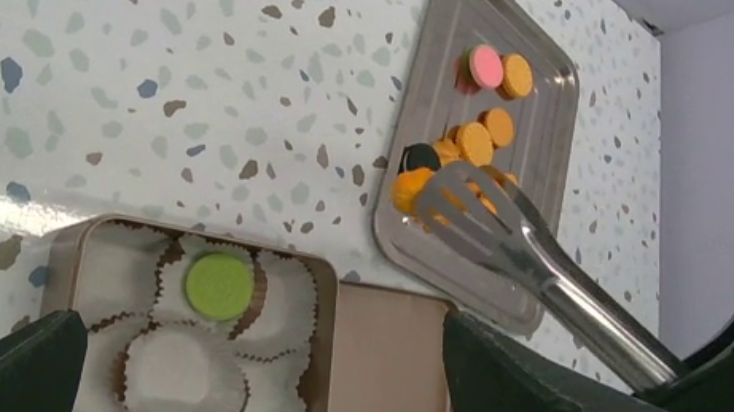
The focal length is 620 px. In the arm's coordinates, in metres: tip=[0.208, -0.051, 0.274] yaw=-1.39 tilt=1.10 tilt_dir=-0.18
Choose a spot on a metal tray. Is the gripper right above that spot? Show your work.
Metal tray: at (389, 408)
Where the gripper would land: (15, 312)
Gap right in the image ≈ 0.302 m
Gap up in the image ≈ -0.083 m
Image right, in the arm's axes = (cos(yaw), sin(yaw)) = (cos(-1.39), sin(-1.39)) = (0.180, -0.984)
Image up, in the arm's axes = (-sin(yaw), cos(yaw)) = (0.984, 0.180)
Move = gap right × image right + gap up × image up = 0.302 × (0.180, -0.984) + (-0.083) × (0.984, 0.180) = (-0.027, -0.312) m
Goal = tip + move = (0.208, -0.051) + (-0.027, -0.312) = (0.181, -0.363) m
Distance to move = √((-0.027)² + (-0.312)²) = 0.313 m
Lined up (within 0.02 m)? 0.313 ≥ 0.02, so no
